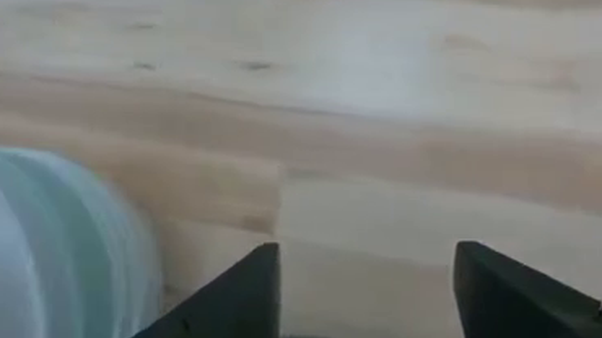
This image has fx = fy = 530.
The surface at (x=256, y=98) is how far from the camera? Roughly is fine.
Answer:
The surface at (x=256, y=98) lies at roughly 0.33 metres from the camera.
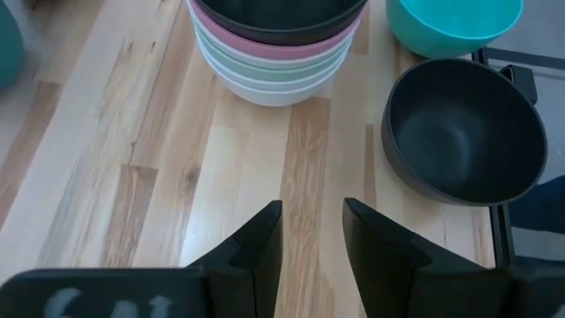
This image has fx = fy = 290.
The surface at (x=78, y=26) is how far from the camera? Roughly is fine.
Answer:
The surface at (x=78, y=26) lies at roughly 0.36 metres from the camera.
